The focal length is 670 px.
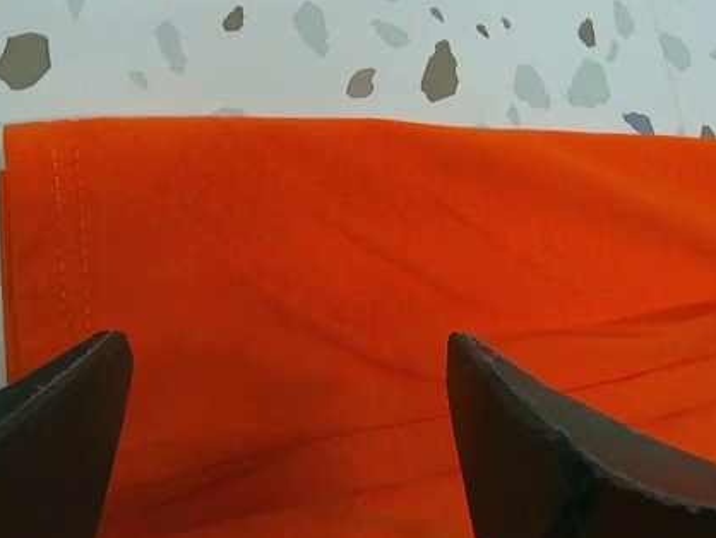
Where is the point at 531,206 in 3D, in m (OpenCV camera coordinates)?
(0.062, -0.023, 0.242)

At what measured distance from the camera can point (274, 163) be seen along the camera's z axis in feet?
0.695

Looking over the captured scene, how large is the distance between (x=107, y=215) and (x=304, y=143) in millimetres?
66

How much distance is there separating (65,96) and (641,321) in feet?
0.702

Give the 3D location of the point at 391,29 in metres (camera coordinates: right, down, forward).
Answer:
(0.012, -0.086, 0.237)

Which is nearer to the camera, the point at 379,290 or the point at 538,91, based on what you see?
the point at 379,290

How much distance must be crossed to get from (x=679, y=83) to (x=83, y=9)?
238mm

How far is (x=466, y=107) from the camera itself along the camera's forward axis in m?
0.245

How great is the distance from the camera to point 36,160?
185mm

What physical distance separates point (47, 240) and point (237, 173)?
0.059m

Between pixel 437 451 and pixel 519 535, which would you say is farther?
pixel 437 451

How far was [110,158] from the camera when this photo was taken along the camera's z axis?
19.2 cm

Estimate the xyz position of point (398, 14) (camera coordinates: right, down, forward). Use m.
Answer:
(0.015, -0.092, 0.239)

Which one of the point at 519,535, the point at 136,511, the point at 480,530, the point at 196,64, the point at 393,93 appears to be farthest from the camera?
the point at 393,93

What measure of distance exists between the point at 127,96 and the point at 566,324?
16.8cm

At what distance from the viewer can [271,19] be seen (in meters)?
0.220

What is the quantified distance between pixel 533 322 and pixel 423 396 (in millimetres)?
49

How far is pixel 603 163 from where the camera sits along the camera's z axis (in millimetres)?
257

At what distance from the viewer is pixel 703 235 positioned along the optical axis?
0.886ft

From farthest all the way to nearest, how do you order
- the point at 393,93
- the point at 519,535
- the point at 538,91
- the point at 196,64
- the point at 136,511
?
the point at 538,91 → the point at 393,93 → the point at 196,64 → the point at 136,511 → the point at 519,535

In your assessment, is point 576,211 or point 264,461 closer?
point 264,461

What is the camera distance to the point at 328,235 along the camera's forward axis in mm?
216

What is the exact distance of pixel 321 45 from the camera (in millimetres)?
226
